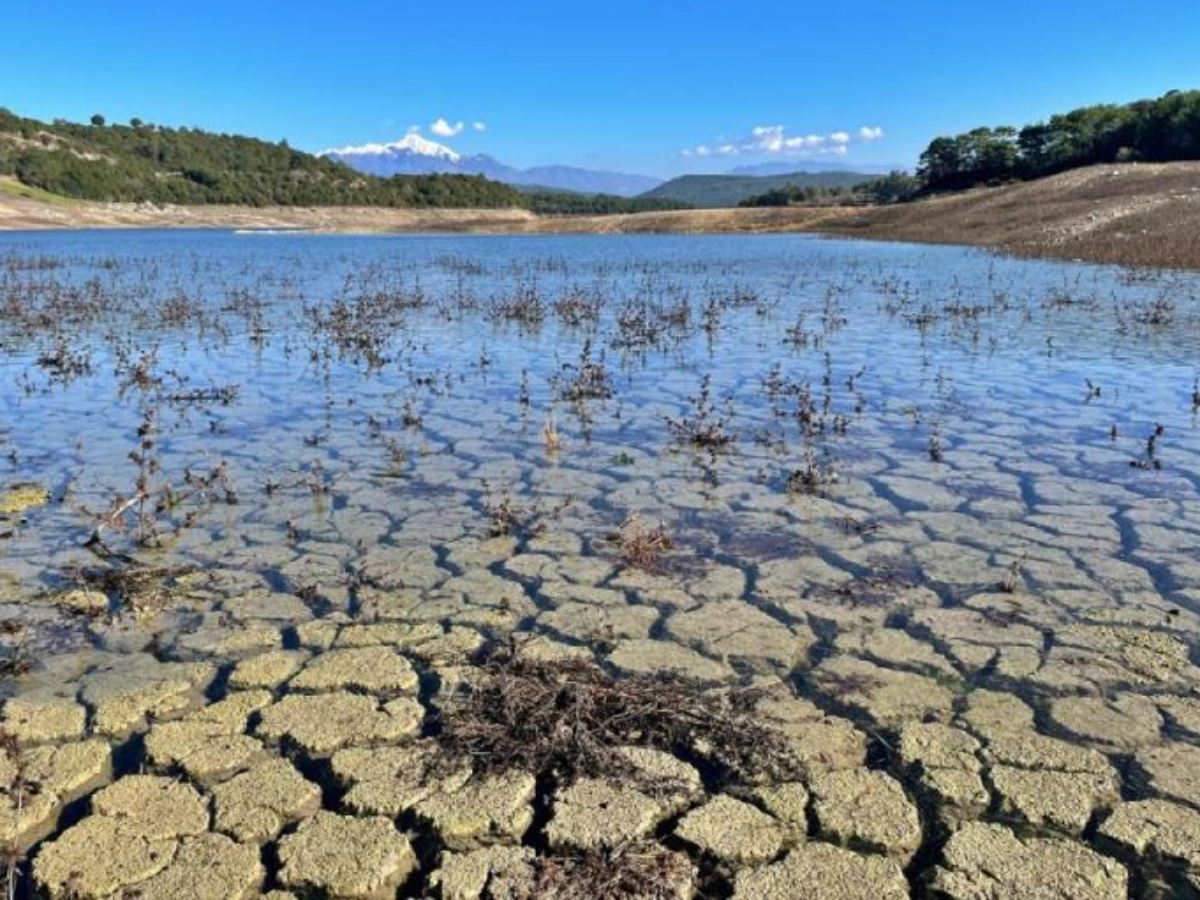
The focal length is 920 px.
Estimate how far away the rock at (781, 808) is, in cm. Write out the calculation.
Opposite edges: (795, 782), (796, 840)
Actual size ≈ 26.4 cm
Size in the image = √((796 − 795)² + (840 − 782)²) = 58 px
Distance from the camera = focal length × actual size ÷ size in the image = 920 × 26.4 ÷ 58 = 418.8 cm
